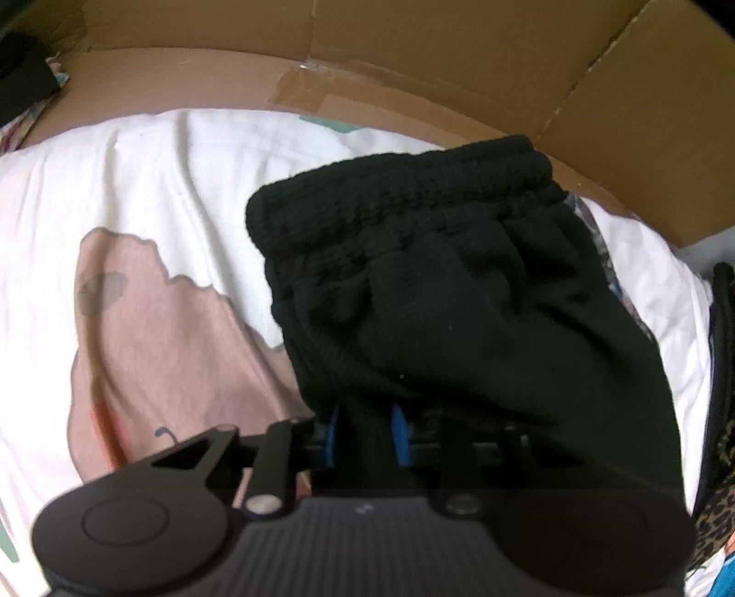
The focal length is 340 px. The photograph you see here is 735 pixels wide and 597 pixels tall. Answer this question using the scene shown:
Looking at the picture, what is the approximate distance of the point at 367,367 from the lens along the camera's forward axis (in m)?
0.117

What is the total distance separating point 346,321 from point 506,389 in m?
0.065

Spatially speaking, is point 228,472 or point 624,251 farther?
point 624,251

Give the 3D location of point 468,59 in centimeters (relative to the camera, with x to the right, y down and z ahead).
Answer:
(7.4, -18.9, 17.9)

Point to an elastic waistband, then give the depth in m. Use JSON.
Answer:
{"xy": [404, 183], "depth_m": 0.119}

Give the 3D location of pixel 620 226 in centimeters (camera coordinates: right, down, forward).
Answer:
(19.6, -7.6, 19.9)

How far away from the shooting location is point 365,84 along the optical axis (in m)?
0.219

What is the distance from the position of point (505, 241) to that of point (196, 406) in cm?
14.8

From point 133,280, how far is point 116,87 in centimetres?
23.4

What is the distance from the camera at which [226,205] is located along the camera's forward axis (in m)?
0.156

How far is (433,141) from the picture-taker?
8.27 inches

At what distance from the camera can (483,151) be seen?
12.9cm

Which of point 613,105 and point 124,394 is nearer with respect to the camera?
point 124,394

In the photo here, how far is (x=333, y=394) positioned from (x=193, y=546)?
0.083 m

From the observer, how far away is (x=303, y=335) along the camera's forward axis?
0.120 m

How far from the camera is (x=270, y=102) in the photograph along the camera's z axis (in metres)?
0.199

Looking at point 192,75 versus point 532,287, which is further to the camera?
point 192,75

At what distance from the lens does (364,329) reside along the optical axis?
11.7 cm
